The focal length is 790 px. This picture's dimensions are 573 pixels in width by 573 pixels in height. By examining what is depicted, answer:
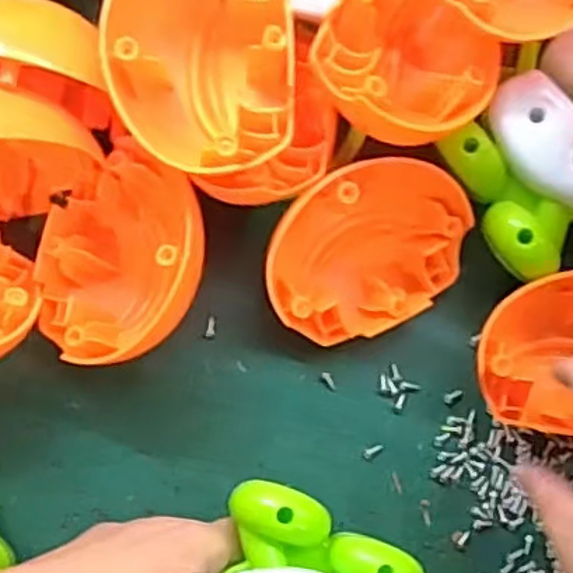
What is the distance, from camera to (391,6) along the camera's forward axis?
0.348 m

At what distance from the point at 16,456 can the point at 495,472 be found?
216mm

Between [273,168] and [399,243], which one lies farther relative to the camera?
[399,243]

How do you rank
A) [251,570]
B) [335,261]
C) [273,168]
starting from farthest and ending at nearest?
[335,261] → [273,168] → [251,570]

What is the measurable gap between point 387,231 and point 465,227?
3.8 centimetres

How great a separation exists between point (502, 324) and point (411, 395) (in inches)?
2.18

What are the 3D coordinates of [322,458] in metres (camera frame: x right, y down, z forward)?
(0.017, 0.079, 0.352)

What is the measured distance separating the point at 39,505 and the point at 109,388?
0.059m

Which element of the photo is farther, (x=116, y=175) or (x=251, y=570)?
(x=116, y=175)

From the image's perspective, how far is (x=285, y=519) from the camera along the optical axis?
0.931 feet

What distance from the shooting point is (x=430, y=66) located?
14.26 inches

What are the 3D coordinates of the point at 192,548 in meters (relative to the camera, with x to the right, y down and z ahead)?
(-0.035, 0.096, 0.282)

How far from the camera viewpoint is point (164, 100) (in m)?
0.341

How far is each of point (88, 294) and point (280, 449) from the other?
108mm

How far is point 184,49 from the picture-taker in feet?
1.139

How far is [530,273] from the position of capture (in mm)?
335

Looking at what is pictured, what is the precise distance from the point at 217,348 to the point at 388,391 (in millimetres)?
80

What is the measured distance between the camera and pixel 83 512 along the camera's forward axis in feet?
1.119

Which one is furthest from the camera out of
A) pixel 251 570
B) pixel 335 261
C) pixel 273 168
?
pixel 335 261

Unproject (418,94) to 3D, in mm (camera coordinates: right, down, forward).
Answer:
(56, -78, 350)

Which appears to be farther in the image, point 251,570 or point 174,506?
point 174,506

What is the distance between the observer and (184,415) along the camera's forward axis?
354 millimetres

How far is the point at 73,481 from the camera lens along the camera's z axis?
34.5cm
